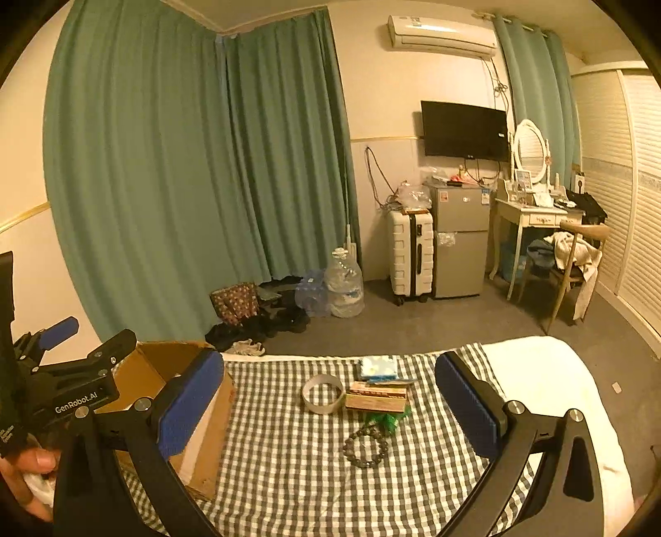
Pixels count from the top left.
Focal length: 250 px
Input: From this vantage point, how far off is the spot at [185, 233]? (Unit: m)
Output: 1.26 m.
Input: From this vantage point, how far off is the spot at [134, 174]? (Unit: m)
Output: 0.82 m.
Input: From this vantage point, how far off is the spot at [257, 320]? (Unit: m)
Output: 1.47 m.
Input: From this vantage point, how far off is the spot at [524, 218]? (Unit: m)
Output: 1.25 m.
Input: From this vantage point, how far off is the spot at [286, 68]? (Unit: m)
Output: 1.44 m.
Input: From this vantage point, how far off is the spot at [185, 378]? (Unit: m)
Output: 0.08 m.
Input: What is the distance between the camera and the spot at [515, 356]? (Unit: m)
Output: 0.43 m.
